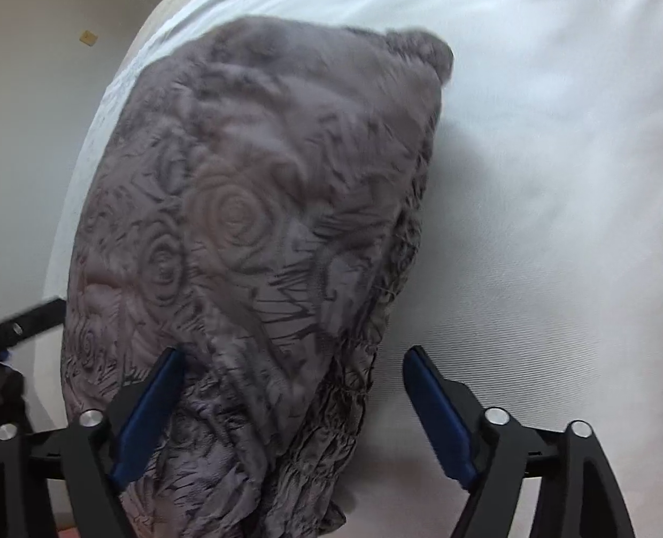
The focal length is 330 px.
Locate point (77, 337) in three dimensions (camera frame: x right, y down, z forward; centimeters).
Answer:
(-12.4, 3.5, 12.4)

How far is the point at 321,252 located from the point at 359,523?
13.6 centimetres

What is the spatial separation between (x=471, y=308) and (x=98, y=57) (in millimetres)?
1826

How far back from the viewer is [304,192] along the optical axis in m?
0.098

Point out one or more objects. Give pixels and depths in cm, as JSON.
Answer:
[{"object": "white sheet", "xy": [561, 165], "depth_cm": 12.3}]

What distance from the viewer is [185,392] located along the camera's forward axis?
0.317 ft

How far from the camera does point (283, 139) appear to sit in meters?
0.100

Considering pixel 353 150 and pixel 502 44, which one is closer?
pixel 353 150

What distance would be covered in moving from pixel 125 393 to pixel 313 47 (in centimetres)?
13.8

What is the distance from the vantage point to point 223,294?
0.098 metres

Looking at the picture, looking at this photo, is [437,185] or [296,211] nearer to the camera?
[296,211]

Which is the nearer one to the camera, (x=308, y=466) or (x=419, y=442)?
(x=308, y=466)

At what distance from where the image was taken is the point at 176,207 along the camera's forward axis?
10.8 cm

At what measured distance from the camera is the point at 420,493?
119mm

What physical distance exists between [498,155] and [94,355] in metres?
0.215

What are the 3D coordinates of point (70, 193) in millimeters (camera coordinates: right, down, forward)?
(-633, -186, 604)

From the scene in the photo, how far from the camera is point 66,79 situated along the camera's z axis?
3.070 feet

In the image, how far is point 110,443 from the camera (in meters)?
0.060
